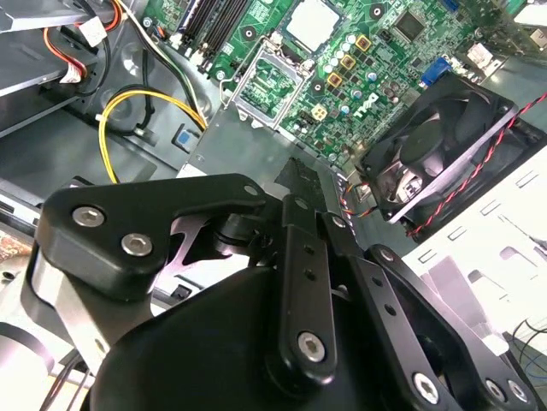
**What is the direct line distance between the spot at (527, 390) and the spot at (17, 74), in inches? A rough figure will do. Tell me briefly.**
Around 12 inches, point to point.

**which is nearer, the spot at (527, 390) or the spot at (402, 247)
Tell me briefly.**
The spot at (527, 390) is nearer.

**Kindly provide the distance between the spot at (402, 247) and the spot at (348, 199). Give it in inches. A rough figure will do. Tell me briefly.**
roughly 4 inches

**How far back from the lens is the spot at (348, 199), in inches? A rough figure will do. Tell me briefly.**
Close to 12 inches.

